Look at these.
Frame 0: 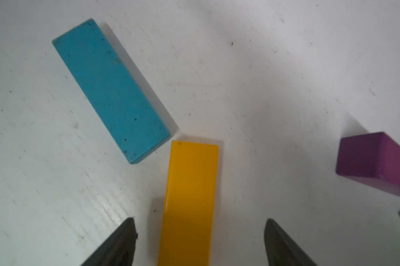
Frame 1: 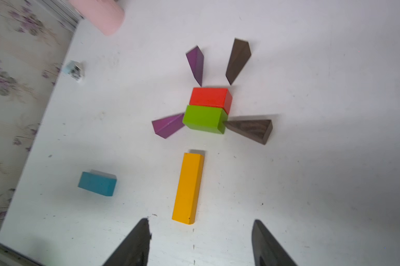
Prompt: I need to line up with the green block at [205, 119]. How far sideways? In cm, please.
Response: right by 1cm

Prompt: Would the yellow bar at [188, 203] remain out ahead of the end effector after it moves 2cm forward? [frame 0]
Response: no

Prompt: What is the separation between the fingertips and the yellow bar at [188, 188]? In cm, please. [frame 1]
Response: 16cm

